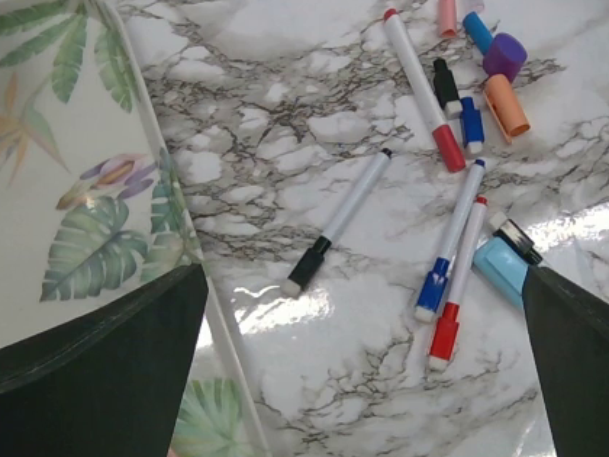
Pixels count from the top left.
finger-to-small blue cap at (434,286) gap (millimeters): 199
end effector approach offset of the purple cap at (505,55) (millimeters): 231
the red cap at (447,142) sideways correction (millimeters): 45 right
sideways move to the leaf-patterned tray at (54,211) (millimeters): 195 left
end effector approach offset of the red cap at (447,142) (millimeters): 189
